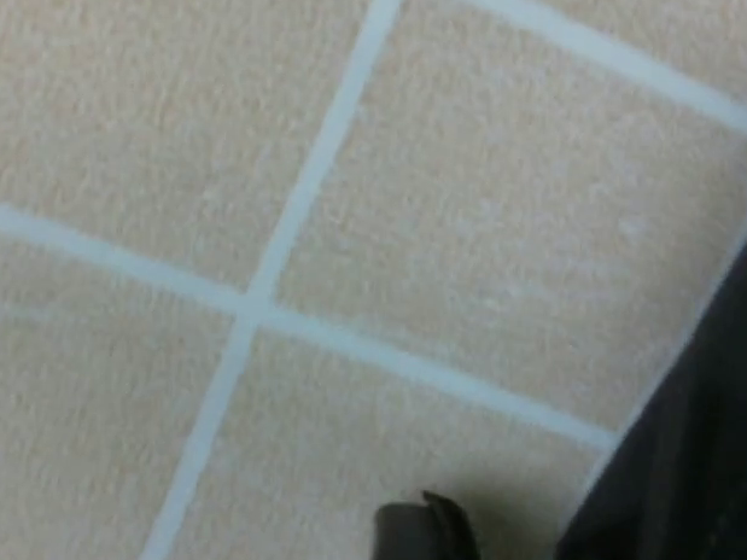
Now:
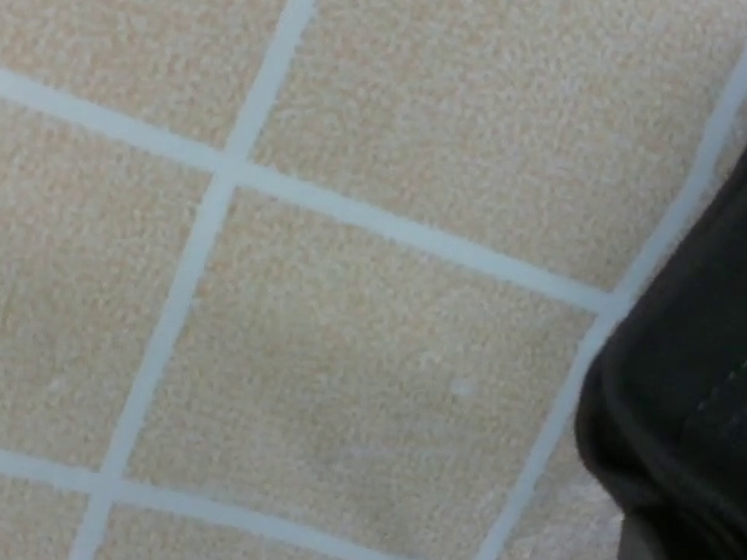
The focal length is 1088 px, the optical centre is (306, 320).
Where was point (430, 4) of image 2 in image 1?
out of view
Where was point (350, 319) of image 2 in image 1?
[521, 138]
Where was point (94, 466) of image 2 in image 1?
[242, 285]
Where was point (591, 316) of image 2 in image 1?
out of view
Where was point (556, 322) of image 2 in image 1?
[736, 158]
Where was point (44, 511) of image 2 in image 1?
[187, 329]
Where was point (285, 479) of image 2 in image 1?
[437, 315]
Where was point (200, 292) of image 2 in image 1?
[368, 97]
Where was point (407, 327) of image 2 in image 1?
[579, 152]
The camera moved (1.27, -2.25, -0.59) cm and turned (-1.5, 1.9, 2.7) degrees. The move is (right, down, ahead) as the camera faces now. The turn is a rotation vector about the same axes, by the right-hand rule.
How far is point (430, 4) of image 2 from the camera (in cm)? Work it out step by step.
Match in image 1: out of view, so can't triangulate
Depth ≈ 10.7 cm
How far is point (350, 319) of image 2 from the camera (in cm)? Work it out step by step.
Match in image 1: (521, 138)
Lens distortion: small
Without the rotation = (521, 138) rotated by (1.5, -1.9, -2.7) degrees = (475, 101)
Disparity in y = 101 − 319 = -218 px
Pixels from centre = 101 − 320 = -219 px
Depth = (focal length × move down − pixels from centre × move ahead) / disparity = (1088 × (-2.25) − (-219) × (-0.59)) / (-218) = (-2448 − 129.21) / (-218) = -2577.21 / (-218) = 11.8 cm
